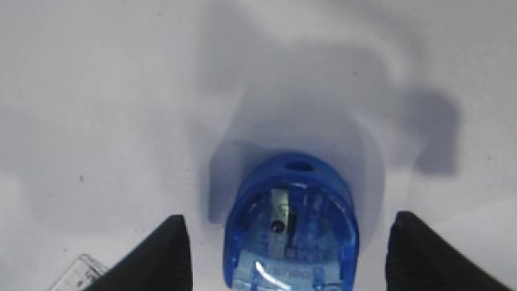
| the translucent blue plastic pencil sharpener fingertip range | 0.4 centimetres |
